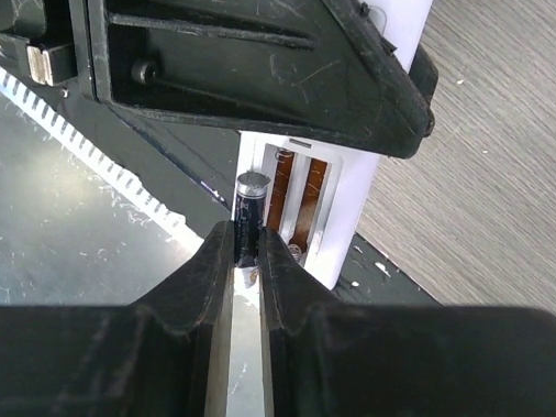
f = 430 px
range to the dark battery near 253,205 from gripper tips ... 1.7 centimeters.
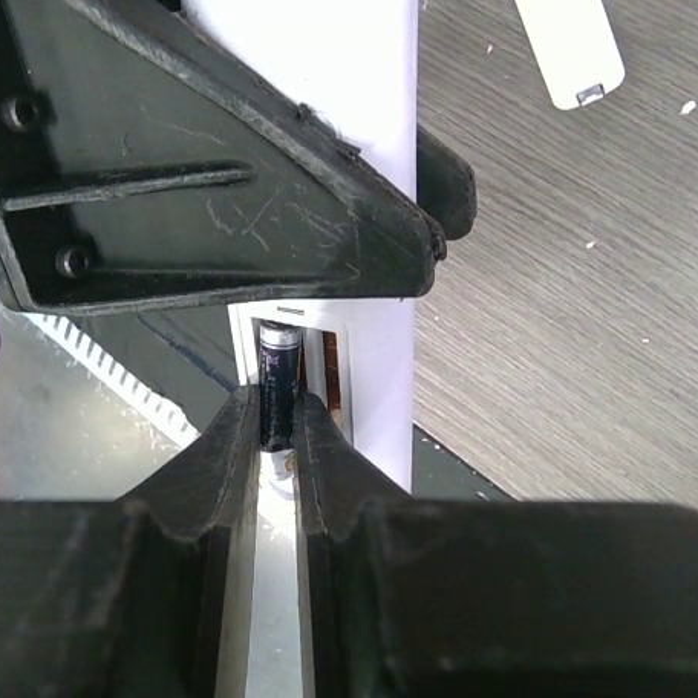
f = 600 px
range to the dark battery near 282,365 from gripper tips ... 1.6 centimeters.
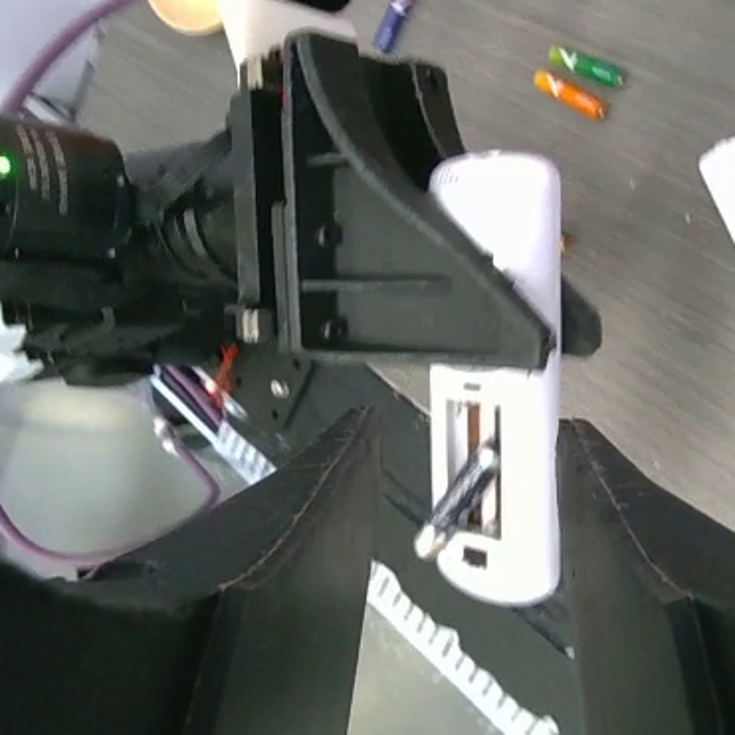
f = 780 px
range to the remote control near 529,474 from gripper tips ... 9.2 centimeters.
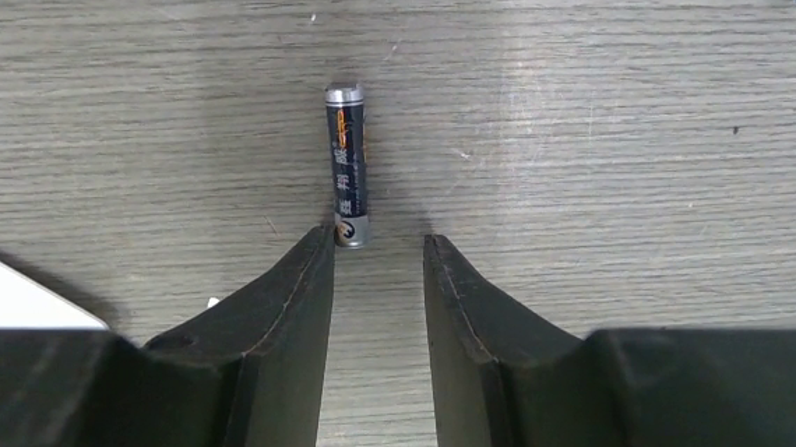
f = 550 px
range to the dark battery near 345,166 from gripper tips ... 2.5 centimeters.
